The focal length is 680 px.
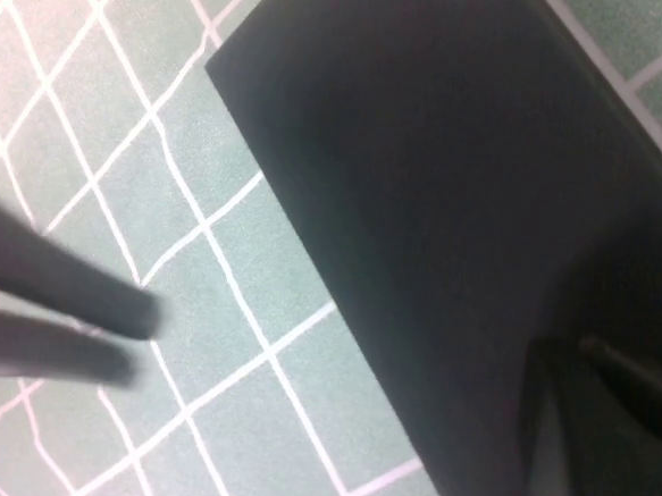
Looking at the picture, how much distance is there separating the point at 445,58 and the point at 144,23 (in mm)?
139

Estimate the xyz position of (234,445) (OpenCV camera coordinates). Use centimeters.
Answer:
(-3.0, 6.2, 21.3)

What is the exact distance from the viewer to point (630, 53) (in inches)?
5.90

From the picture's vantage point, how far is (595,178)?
120mm

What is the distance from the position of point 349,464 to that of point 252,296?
57 millimetres

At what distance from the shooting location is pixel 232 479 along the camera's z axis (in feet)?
0.702

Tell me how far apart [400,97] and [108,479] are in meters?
0.185

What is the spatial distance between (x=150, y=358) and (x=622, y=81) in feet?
0.549

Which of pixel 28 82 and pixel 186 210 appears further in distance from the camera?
pixel 28 82

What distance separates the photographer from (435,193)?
13.6cm

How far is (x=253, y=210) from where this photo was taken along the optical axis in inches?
8.21

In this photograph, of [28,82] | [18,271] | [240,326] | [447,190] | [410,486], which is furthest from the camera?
[28,82]

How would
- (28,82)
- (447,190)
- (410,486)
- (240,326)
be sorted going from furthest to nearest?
(28,82), (240,326), (410,486), (447,190)

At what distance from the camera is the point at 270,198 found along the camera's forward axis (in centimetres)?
20.5

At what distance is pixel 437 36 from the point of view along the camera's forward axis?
0.135 meters

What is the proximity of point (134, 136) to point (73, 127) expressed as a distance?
35 mm

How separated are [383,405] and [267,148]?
2.99 inches

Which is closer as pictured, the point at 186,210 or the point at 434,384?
the point at 434,384

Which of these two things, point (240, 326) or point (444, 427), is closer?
point (444, 427)

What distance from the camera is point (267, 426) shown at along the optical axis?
0.675 ft

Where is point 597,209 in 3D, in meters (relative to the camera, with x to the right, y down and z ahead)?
(0.046, -0.007, 0.120)

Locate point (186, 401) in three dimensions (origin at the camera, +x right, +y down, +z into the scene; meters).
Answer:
(-0.048, 0.051, 0.225)

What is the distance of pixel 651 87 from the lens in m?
0.148
